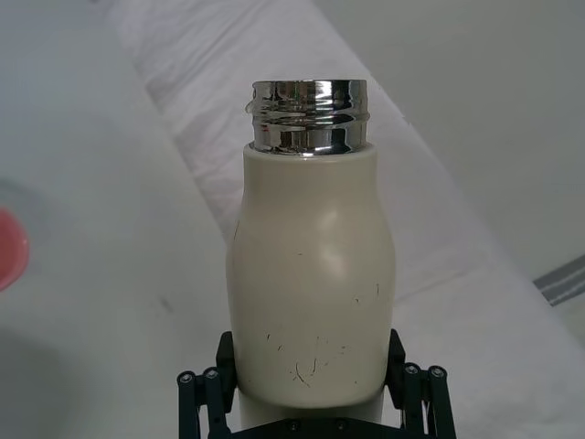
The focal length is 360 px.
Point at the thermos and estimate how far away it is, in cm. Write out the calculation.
Pixel: (311, 284)
Edges: (311, 80), (311, 408)
Span in pixels = 408 − 80 = 328 px
Actual span ≈ 12.0 cm
Depth = focal length × actual span / span in pixels = 360 × 12.0 / 328 = 13.2 cm
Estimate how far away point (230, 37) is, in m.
0.635
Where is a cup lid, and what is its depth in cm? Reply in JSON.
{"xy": [8, 249], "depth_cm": 20.2}
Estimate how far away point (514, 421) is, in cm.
43.8
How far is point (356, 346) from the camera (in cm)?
13.6
